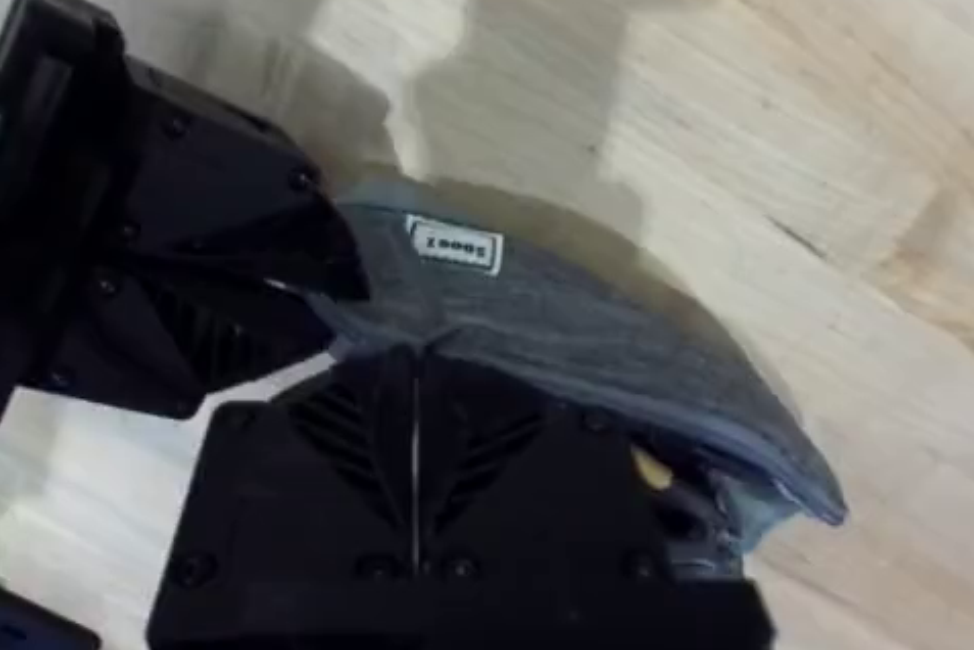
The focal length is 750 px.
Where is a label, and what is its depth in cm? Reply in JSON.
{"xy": [458, 246], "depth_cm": 27.2}
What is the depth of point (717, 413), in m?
0.23
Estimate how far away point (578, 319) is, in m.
0.25
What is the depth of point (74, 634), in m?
0.41
